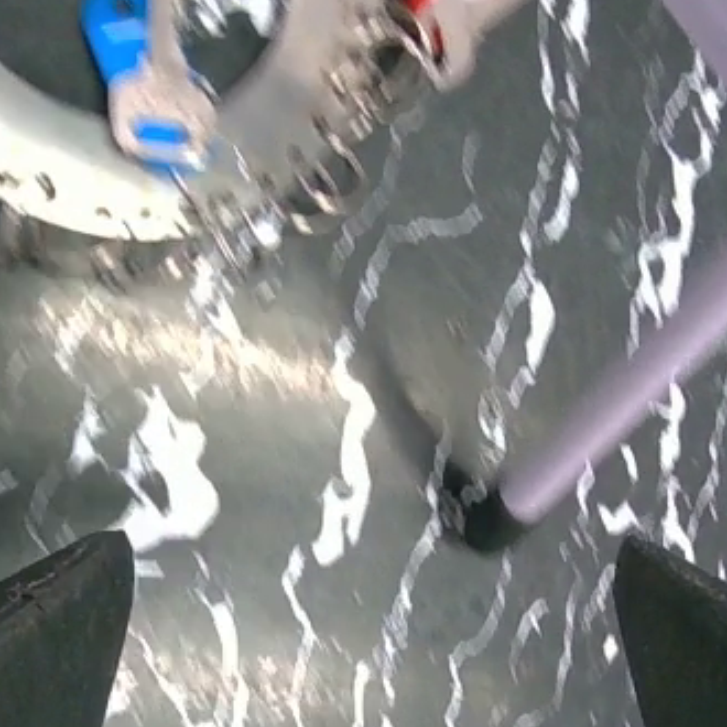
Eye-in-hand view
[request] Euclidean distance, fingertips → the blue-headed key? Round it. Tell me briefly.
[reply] The distance separating the blue-headed key from the fingertips is 13cm.
